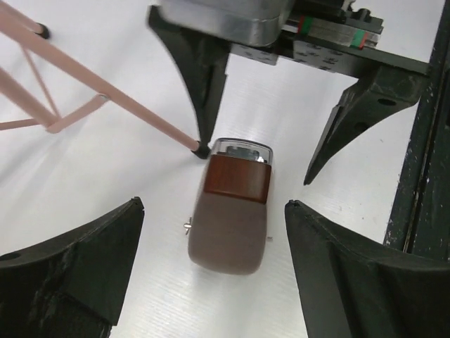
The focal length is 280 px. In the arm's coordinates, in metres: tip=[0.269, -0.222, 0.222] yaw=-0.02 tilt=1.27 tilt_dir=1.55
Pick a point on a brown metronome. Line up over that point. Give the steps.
Brown metronome: pixel (228, 222)
Where the gripper would land: (216, 219)
Offset right in the image ≈ 0.007 m
Offset up in the image ≈ -0.001 m
Image right, in the arm's axes = (cos(yaw), sin(yaw)) = (cos(-0.02), sin(-0.02)) = (1.000, -0.020)
Image up, in the arm's axes = (-sin(yaw), cos(yaw)) = (0.020, 1.000)
Move = offset right × image right + offset up × image up = 0.007 × (1.000, -0.020) + (-0.001) × (0.020, 1.000) = (0.007, -0.001) m
New position = tip + move = (0.269, -0.222) + (0.007, -0.001) = (0.276, -0.223) m
Length of the move = √(0.007² + (-0.001)²) = 0.007 m
Lined up to begin with (within 0.02 m)? 0.007 < 0.02, so yes
